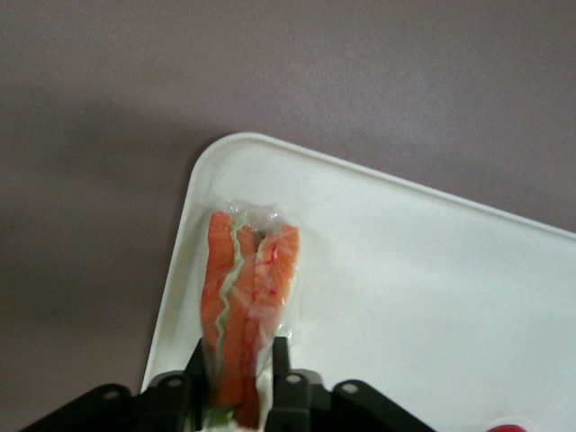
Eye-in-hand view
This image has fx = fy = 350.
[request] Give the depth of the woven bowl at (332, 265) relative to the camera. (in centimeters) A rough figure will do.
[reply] Not in frame
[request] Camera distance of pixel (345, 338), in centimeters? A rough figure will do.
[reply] 24
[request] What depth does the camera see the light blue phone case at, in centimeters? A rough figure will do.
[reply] Not in the image
